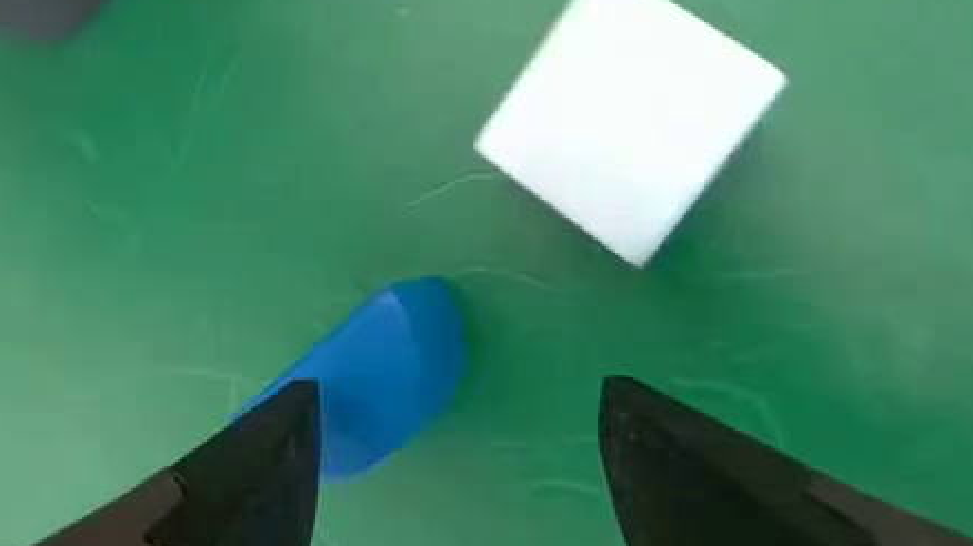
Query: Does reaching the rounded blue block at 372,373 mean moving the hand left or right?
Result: left
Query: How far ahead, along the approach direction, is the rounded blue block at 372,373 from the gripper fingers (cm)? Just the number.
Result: 1.2
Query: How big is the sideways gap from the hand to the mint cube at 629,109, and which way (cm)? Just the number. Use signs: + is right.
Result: 2.2
